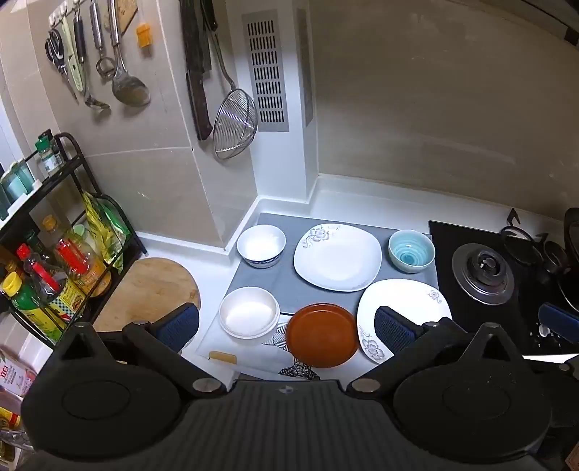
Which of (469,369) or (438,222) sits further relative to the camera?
(438,222)

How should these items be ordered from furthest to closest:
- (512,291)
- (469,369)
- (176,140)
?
(512,291) → (176,140) → (469,369)

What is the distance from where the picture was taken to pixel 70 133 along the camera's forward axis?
48.3 cm

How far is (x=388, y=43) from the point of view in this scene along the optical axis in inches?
19.28

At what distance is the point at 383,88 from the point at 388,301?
1.724 feet

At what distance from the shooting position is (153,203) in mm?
600

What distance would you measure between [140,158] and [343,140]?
546mm

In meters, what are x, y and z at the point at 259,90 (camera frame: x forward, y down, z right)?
(0.548, -0.353, -0.061)

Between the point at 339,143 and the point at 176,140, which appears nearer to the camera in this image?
the point at 176,140

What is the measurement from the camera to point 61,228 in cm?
49.6

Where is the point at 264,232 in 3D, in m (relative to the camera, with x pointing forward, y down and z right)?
(0.685, -0.030, -0.053)

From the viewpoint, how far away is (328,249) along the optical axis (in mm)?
681

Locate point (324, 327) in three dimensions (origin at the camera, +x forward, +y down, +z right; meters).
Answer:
(0.529, 0.168, 0.079)

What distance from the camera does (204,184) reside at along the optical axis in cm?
51.7

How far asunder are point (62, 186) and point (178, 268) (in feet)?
1.45

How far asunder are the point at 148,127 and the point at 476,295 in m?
0.81

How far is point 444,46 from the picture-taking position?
1.441 feet

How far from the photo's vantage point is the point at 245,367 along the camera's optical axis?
1.575 ft

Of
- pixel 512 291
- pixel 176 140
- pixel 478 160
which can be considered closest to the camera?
pixel 176 140

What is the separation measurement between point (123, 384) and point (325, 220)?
28.79 inches

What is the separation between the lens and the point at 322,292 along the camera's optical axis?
60.0 centimetres

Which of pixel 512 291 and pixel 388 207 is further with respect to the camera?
pixel 388 207

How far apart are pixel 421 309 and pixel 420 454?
57.2 cm
